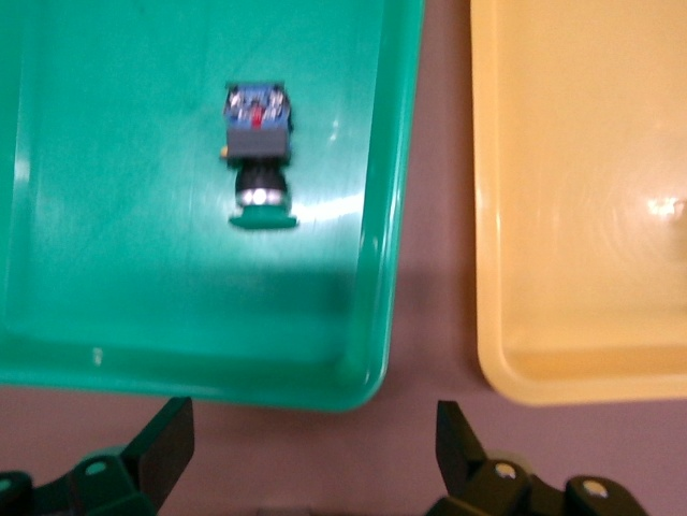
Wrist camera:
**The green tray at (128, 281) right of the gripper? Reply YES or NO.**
NO

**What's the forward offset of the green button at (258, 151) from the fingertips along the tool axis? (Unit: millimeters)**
77 mm

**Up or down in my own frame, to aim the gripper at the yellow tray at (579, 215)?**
up

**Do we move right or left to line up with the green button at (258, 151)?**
left

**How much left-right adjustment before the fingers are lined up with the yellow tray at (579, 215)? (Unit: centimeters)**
right 16.3 cm

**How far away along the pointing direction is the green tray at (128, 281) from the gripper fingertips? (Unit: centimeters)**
9.7 cm

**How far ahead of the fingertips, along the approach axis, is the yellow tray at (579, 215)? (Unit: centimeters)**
11.2 cm

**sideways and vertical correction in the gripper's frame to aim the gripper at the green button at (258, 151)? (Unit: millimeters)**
left 37 mm, up 111 mm

